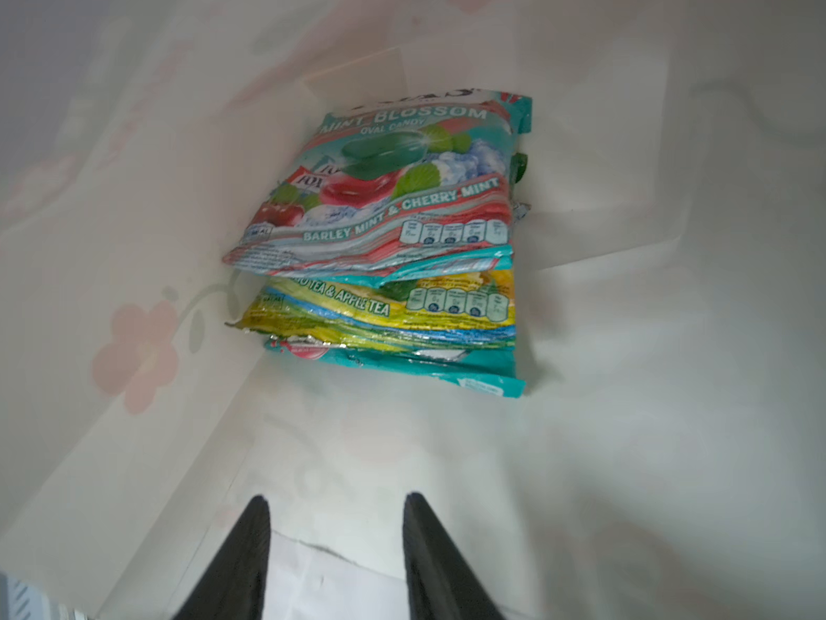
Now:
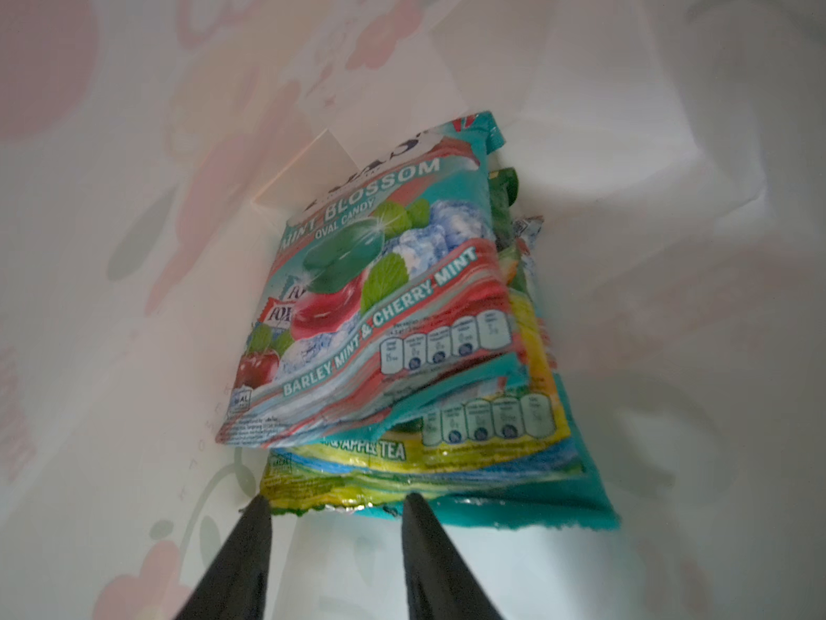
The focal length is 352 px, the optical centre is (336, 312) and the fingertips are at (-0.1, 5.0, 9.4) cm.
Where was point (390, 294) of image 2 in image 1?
[421, 191]
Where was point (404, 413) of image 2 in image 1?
[410, 271]
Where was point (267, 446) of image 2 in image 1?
[274, 274]
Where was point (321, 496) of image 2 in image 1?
[305, 330]
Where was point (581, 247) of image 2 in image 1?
[548, 237]
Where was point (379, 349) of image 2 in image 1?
[401, 225]
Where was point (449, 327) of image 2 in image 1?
[464, 224]
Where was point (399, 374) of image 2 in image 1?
[414, 244]
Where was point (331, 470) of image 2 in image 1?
[319, 313]
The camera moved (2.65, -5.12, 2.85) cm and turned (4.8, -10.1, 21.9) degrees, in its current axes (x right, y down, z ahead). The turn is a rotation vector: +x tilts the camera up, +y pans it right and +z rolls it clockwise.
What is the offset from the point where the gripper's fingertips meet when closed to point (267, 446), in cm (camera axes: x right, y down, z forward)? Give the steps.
Same point in image 1: (274, 274)
Lens distortion: small, but non-square pixels can throw off triangulation
Estimated depth ≈ 15.1 cm
Right of the camera ≈ -3.0 cm
Down from the camera ≈ 5.4 cm
From the fingertips = (right, down, depth) - fingertips = (-3.0, 5.4, 15.1) - (-0.1, 5.0, 9.4) = (-2.9, 0.4, 5.7) cm
Between the fingers? no
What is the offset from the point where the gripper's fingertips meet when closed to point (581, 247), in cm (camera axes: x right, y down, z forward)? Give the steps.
Same point in image 1: (548, 237)
Lens distortion: small
Without the rotation = (548, 237) rotated by (-4.8, 10.1, -21.9) degrees = (590, 167)
Parallax in y = 167 - 247 = -80 px
Pixels from centre = 167 - 312 = -145 px
Depth = (focal length · move down - pixels from centre · move ahead) / parallax = (352 · (-5.12) - (-145) · 2.85) / (-80) = (-1802.24 - (-413.25)) / (-80) = -1388.99 / (-80) = 17.4 cm
Right of the camera = (x - centre x) · depth / focal length = (581 - 336) · 17.4 / 352 = 12.1 cm
Down from the camera = (y - centre y) · depth / focal length = (247 - 312) · 17.4 / 352 = -3.2 cm
From the fingertips = (right, down, depth) - fingertips = (12.1, -3.2, 17.4) - (-0.1, 5.0, 9.4) = (12.2, -8.2, 8.0) cm
Between the fingers? no
